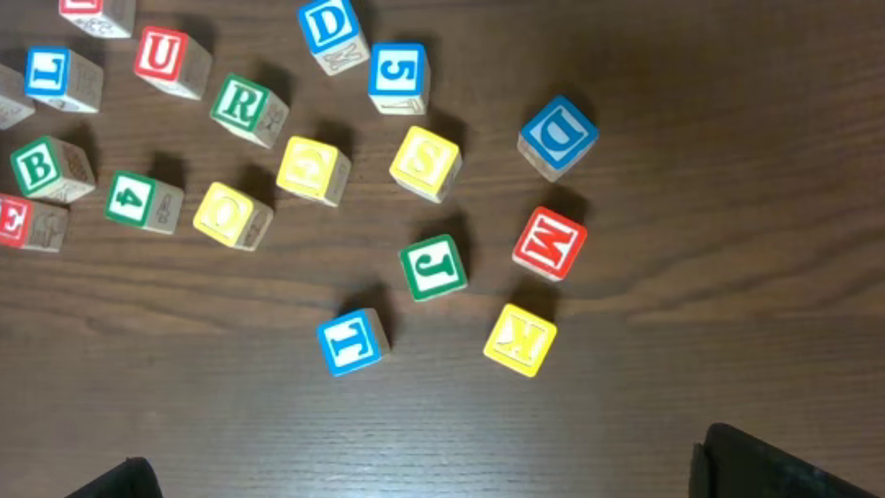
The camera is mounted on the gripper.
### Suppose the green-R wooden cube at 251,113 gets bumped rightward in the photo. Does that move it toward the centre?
yes

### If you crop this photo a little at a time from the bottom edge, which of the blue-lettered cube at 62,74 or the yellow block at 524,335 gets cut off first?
the yellow block

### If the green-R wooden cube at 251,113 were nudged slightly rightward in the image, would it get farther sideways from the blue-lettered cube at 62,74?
yes

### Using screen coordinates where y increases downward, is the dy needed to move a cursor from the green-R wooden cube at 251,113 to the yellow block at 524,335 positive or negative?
positive

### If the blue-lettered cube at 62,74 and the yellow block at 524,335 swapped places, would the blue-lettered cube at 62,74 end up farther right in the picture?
yes

